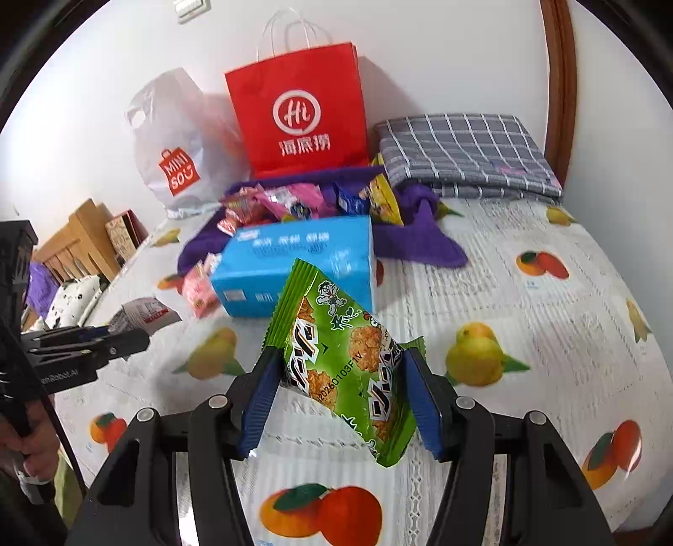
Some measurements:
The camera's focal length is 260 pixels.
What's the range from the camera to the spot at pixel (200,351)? 23.4 cm
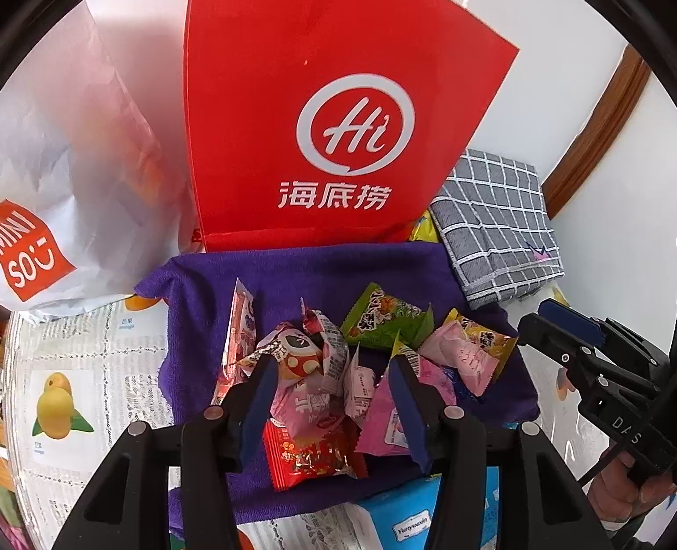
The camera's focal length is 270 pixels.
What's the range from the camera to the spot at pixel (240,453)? 6.2 cm
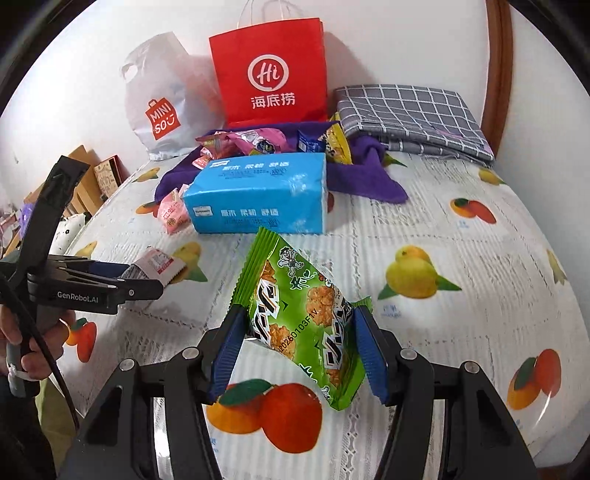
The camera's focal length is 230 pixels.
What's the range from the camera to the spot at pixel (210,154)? 36.1 cm
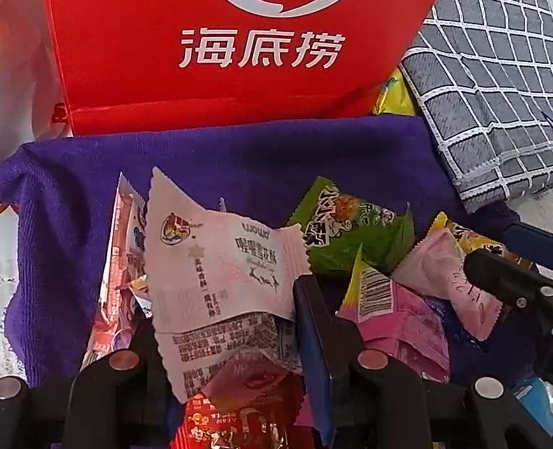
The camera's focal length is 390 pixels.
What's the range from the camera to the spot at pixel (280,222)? 25.1 cm
